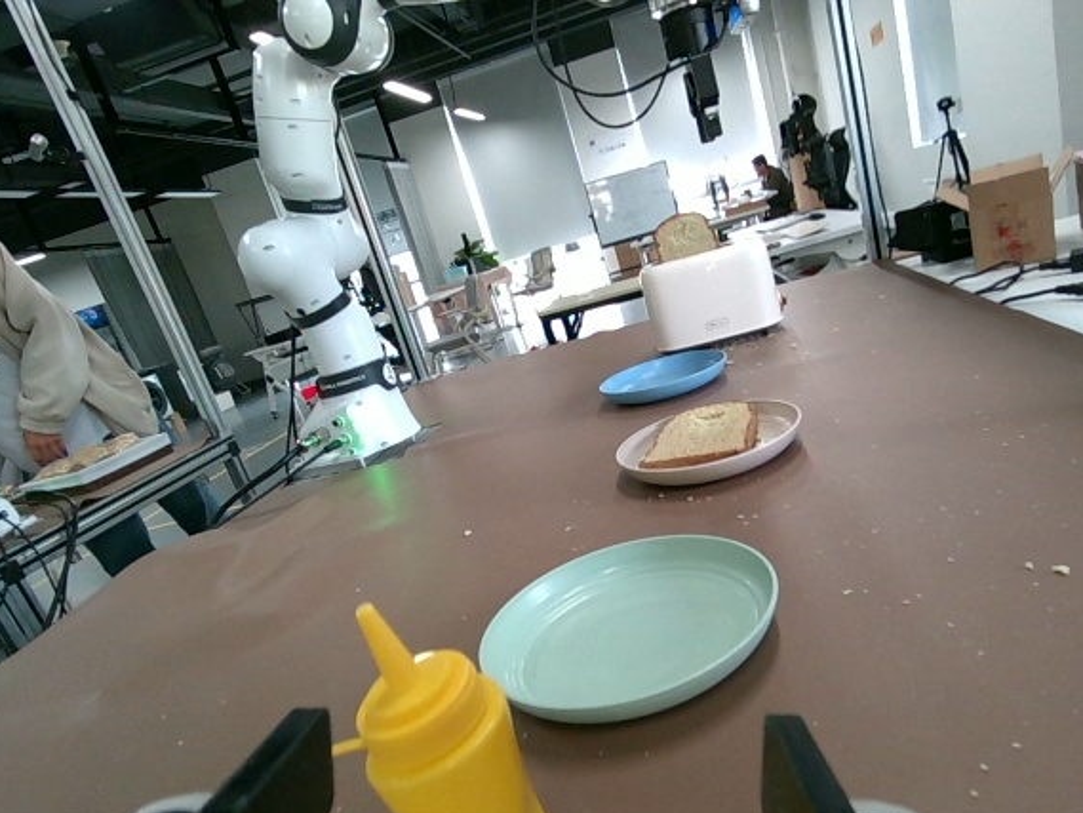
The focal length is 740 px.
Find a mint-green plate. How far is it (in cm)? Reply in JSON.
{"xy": [642, 623], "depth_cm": 49.9}
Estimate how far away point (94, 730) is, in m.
0.579
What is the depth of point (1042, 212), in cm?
124.0
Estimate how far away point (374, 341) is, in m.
1.229
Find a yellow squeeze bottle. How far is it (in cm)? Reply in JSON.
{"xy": [434, 722], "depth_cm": 21.1}
